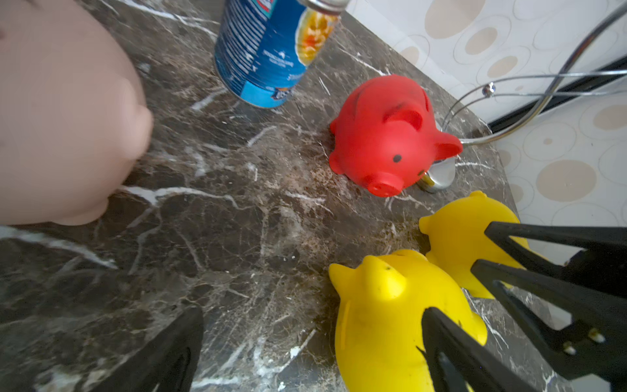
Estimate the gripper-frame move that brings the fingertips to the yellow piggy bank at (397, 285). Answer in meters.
0.059 right / 0.031 down / 0.046 forward
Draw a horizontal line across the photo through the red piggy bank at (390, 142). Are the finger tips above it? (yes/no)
No.
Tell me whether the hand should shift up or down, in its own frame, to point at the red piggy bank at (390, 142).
up
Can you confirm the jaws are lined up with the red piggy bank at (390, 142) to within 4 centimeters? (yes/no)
No.
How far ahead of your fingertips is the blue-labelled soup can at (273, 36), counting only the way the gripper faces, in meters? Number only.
0.132
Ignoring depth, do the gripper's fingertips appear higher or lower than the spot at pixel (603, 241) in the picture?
Lower.
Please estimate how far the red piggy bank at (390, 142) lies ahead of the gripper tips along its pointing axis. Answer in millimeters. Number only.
130
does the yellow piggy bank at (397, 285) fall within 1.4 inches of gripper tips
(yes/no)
No.
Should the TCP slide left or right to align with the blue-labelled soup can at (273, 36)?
left
